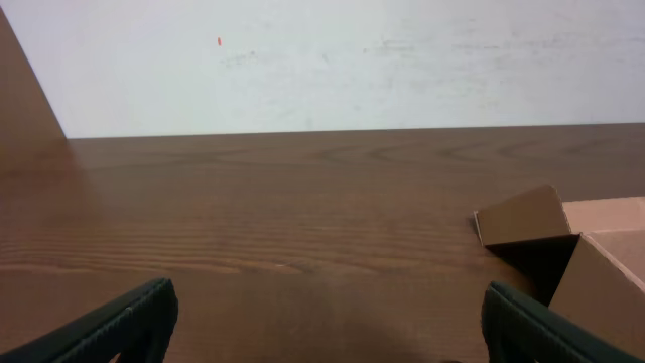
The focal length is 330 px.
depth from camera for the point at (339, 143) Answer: 56.3 cm.
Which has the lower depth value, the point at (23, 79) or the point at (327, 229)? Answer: The point at (327, 229).
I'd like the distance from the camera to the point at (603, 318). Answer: 19.9 cm.
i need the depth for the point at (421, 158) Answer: 50.3 cm.
